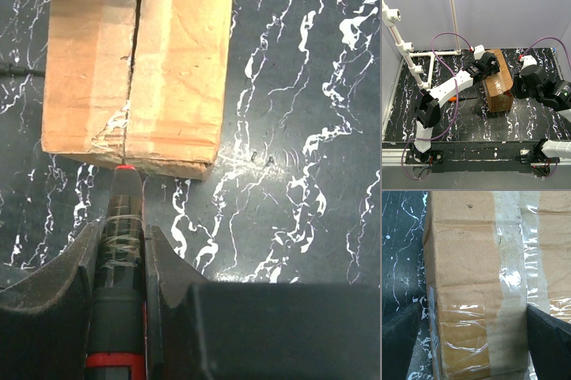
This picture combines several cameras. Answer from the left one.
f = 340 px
The depth of the surface at 19,131 is 45.0cm.
The picture puts the surface at 39,241 at a depth of 44.9cm.
The z-distance from the camera to the surface at 85,159 is 26.0cm.
Relative to the camera, the surface at 365,192 sits at a depth of 46.0cm.
In camera coordinates, the surface at 92,105 has a depth of 24.0cm.
